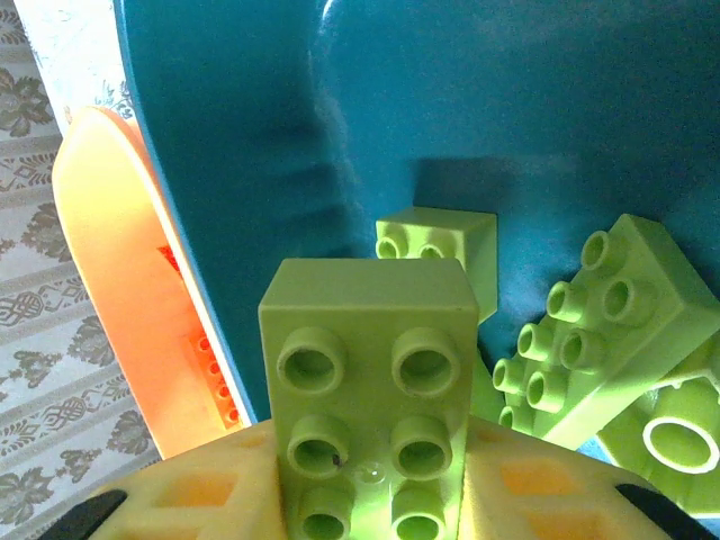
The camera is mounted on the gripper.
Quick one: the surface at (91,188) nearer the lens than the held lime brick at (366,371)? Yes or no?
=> No
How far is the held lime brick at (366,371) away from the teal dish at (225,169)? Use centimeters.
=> Estimated: 9.6 centimeters.
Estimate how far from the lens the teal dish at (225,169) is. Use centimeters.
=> Its depth is about 13.9 centimeters.
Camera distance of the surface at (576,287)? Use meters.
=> 0.105 meters or so.
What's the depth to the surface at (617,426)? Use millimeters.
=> 103 millimeters.
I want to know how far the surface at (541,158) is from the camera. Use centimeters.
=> 11.4 centimeters or so.
